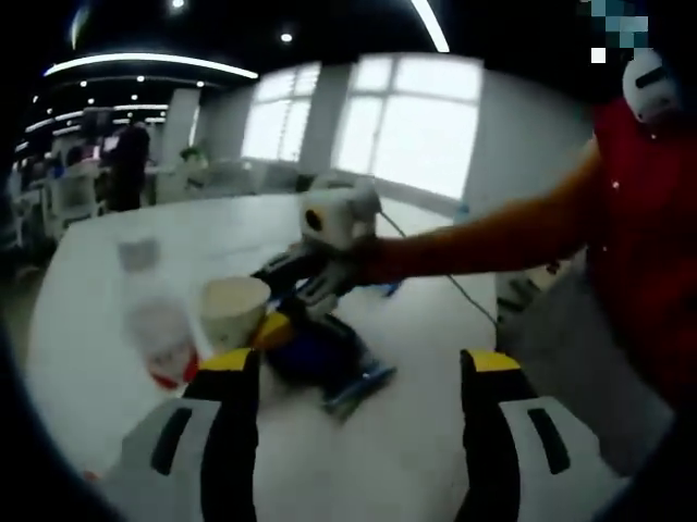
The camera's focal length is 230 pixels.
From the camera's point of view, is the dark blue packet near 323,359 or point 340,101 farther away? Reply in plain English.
The more distant is point 340,101.
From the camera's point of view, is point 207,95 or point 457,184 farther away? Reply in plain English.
The more distant is point 207,95.
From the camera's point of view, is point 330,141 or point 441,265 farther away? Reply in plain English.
The more distant is point 330,141.
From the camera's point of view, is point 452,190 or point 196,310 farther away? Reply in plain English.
The more distant is point 452,190.
